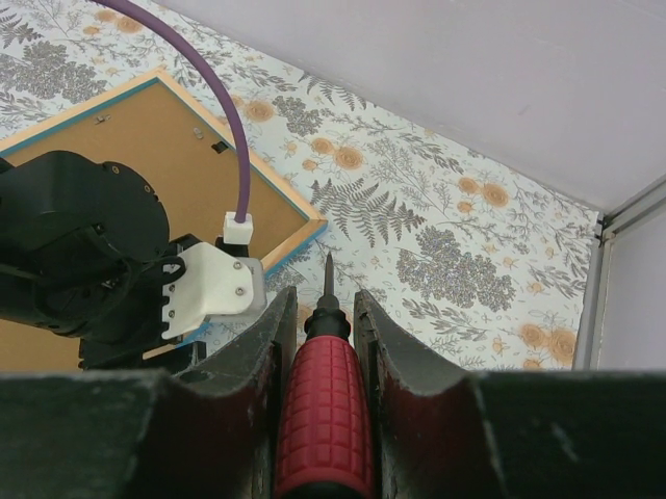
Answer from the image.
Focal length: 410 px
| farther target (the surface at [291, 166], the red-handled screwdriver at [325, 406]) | the surface at [291, 166] |
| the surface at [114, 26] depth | 62.1 cm |
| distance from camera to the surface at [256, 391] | 6.8 cm |
